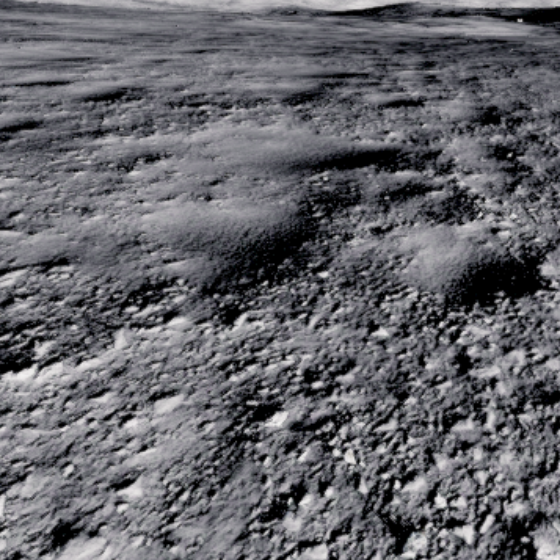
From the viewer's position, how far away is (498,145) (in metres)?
4.44

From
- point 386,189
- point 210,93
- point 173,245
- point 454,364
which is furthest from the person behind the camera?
point 210,93

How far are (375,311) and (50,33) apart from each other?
10595mm

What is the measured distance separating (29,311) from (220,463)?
1150 mm

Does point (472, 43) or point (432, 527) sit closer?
point (432, 527)

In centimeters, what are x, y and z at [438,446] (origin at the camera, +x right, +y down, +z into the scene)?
(50, 52, 149)

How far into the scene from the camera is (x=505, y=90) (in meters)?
6.79

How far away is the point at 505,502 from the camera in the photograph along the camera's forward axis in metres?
1.31

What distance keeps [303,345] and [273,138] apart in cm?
291

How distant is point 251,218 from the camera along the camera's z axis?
9.74 feet

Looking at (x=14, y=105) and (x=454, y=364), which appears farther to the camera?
(x=14, y=105)

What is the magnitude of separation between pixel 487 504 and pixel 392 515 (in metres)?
0.27

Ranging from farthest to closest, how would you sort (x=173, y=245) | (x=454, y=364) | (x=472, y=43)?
(x=472, y=43) → (x=173, y=245) → (x=454, y=364)

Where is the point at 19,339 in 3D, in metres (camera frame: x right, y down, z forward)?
(-0.95, 0.23, 2.00)

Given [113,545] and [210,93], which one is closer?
[113,545]

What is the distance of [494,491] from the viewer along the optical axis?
4.41ft

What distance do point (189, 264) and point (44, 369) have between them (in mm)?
845

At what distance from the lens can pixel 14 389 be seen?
1766 mm

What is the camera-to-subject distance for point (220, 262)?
8.24ft

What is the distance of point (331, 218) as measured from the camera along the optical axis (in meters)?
2.98

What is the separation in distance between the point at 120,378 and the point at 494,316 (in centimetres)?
153

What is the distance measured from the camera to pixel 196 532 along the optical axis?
1288 millimetres

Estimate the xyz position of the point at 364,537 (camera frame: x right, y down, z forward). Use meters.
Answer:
(0.22, 0.66, 1.25)
